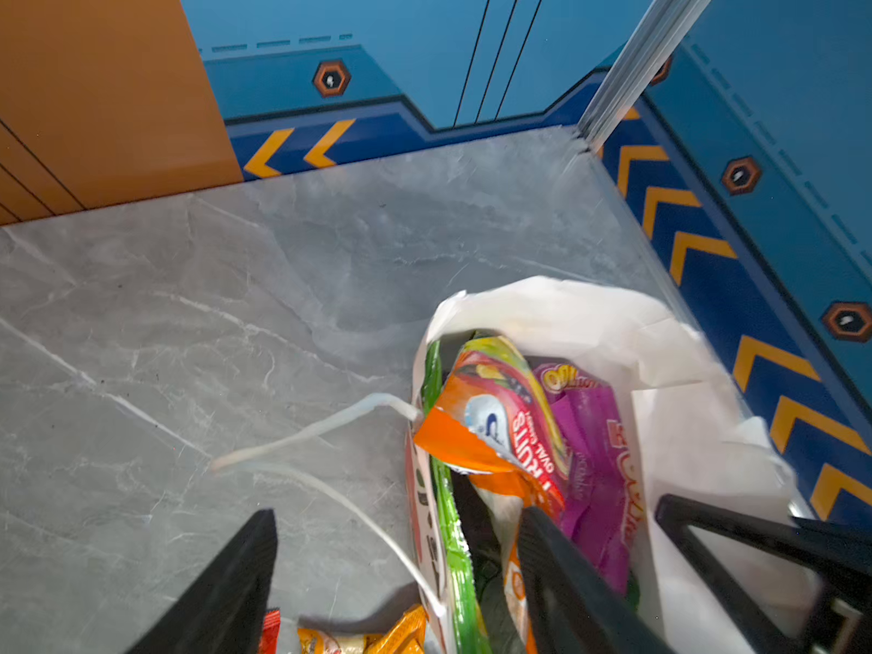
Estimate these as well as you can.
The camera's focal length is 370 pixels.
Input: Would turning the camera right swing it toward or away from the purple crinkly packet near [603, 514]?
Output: toward
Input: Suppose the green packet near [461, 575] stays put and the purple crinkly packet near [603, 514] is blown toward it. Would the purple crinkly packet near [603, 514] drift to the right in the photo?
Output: no
